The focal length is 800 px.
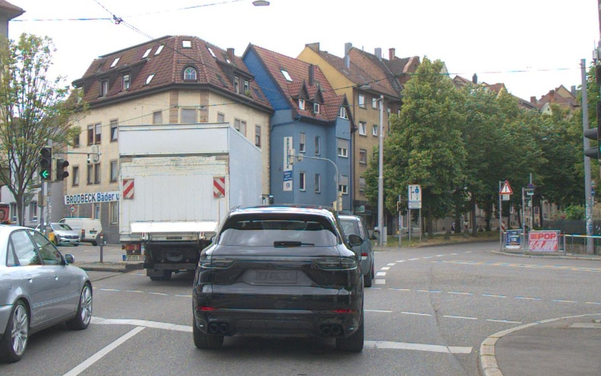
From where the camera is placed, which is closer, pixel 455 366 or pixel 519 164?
pixel 455 366

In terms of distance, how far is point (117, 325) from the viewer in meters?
10.9

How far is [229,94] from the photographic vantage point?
63.1 metres

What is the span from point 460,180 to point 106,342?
162 ft

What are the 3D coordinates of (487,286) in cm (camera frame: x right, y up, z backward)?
(434, -218, -1891)

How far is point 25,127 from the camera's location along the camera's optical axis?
4106 cm

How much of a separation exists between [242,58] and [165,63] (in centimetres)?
1094

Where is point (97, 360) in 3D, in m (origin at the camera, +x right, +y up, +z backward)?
(-2.14, -1.73, -8.32)

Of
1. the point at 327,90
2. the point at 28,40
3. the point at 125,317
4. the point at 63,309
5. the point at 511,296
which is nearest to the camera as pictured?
the point at 63,309

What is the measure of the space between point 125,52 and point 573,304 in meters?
60.2

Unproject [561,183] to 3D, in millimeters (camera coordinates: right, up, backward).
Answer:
(24132, 339, -76065)

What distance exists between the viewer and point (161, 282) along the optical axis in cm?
1894

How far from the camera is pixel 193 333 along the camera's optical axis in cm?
1043

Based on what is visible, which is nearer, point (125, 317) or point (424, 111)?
point (125, 317)

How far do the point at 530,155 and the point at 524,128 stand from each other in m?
2.98

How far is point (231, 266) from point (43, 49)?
118ft

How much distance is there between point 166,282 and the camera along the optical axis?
18944 mm

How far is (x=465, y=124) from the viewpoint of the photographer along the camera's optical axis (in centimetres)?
6274

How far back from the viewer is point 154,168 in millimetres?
17651

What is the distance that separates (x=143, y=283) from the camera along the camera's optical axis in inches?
742

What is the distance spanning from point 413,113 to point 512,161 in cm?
1324

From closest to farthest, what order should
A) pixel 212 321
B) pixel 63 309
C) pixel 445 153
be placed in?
1. pixel 212 321
2. pixel 63 309
3. pixel 445 153

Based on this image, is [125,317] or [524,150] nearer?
[125,317]
